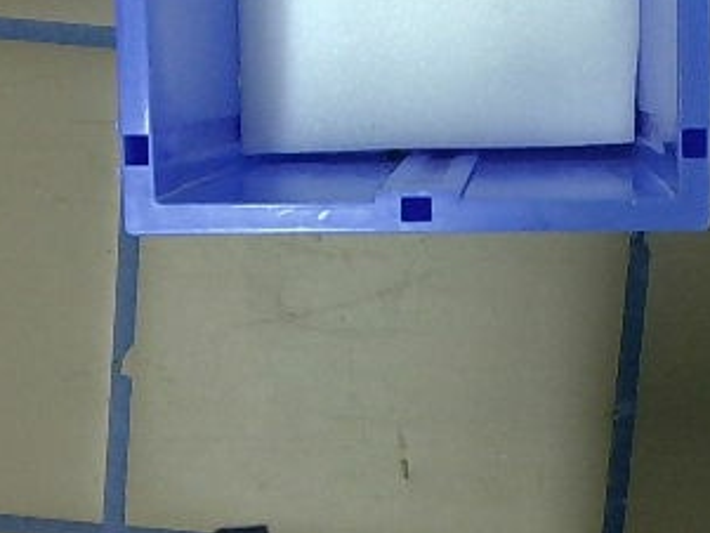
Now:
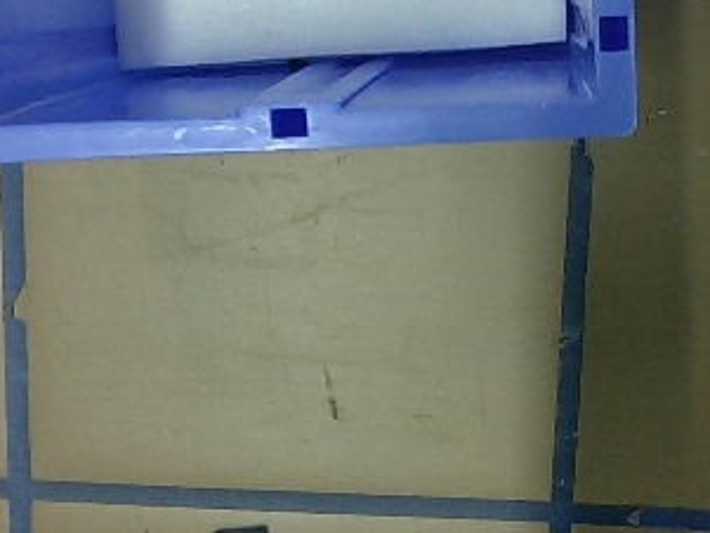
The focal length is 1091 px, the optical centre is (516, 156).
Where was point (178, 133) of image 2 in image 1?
[321, 214]
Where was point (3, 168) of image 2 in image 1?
[129, 238]
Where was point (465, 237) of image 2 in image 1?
[532, 314]
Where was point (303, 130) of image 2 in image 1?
[427, 216]
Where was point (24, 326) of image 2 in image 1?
[129, 382]
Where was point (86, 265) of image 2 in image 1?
[188, 327]
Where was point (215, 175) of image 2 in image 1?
[311, 250]
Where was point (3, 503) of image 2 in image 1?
out of view
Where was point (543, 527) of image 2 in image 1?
out of view
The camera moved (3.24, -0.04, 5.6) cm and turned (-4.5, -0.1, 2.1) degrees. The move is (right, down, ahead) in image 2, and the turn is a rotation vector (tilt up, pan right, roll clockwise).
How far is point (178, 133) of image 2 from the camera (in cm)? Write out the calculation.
Match in image 1: (321, 214)
Lens distortion: small
Without the rotation = (321, 214) rotated by (4.5, 0.1, -2.1) degrees = (324, 135)
Disparity in x = 324 - 178 = 146 px
Pixels from centre = 324 - 516 = -192 px
Depth = (focal length * move right - pixels from centre * move ahead) / disparity = (1091 * 3.24 - (-192) * 5.6) / 146 = (3534.84 - (-1075.2)) / 146 = 4610.04 / 146 = 31.6 cm
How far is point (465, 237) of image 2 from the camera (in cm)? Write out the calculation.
Match in image 1: (532, 314)
Lens distortion: small
Without the rotation = (532, 314) rotated by (4.5, 0.1, -2.1) degrees = (538, 227)
Disparity in x = 538 - 465 = 73 px
Pixels from centre = 538 - 516 = 22 px
Depth = (focal length * move right - pixels from centre * move ahead) / disparity = (1091 * 3.24 - 22 * 5.6) / 73 = (3534.84 - 123.2) / 73 = 3411.64 / 73 = 46.7 cm
